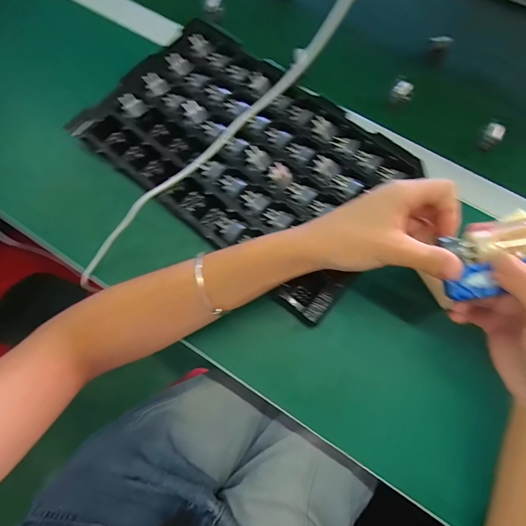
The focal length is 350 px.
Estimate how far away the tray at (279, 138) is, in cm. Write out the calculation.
Edges: (121, 81), (359, 277)
Real span: about 35.0 cm
Span in pixels = sqrt((359 - 121)^2 + (277 - 81)^2) = 308 px
Distance = focal length * real span / span in pixels = 350 * 35.0 / 308 = 39.8 cm
